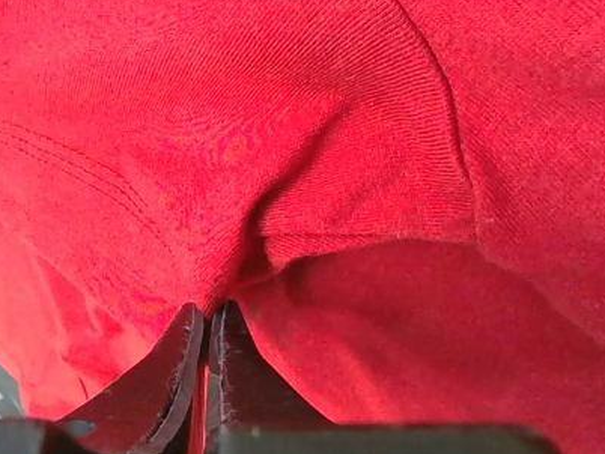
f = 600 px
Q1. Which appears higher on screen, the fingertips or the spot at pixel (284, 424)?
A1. the fingertips

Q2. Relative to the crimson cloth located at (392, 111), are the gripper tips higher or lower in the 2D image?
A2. lower

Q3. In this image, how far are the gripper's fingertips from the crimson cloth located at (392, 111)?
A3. 6.9 cm

